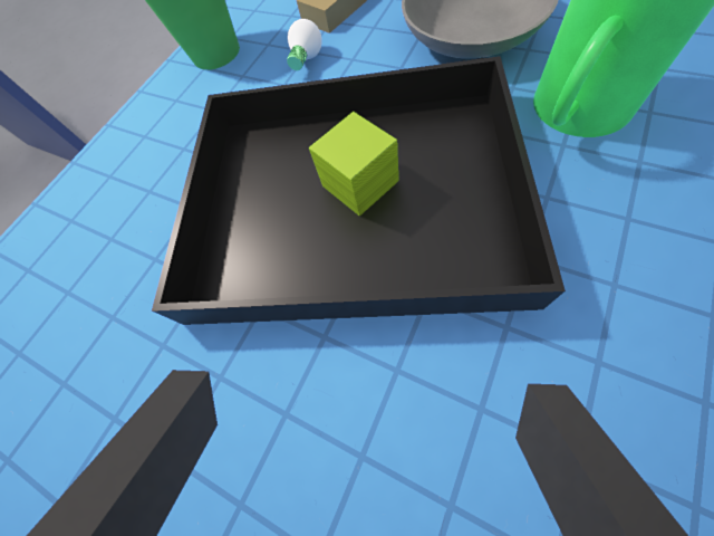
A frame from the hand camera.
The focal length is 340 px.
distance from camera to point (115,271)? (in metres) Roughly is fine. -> Depth: 0.29m.
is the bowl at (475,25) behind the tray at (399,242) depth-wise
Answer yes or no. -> Yes.
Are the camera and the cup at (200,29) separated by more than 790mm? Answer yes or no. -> No.
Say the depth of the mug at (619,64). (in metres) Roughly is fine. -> 0.23m or so.
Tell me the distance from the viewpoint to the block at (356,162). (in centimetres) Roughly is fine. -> Close to 24cm.
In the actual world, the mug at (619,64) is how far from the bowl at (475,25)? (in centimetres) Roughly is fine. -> My estimate is 18cm.
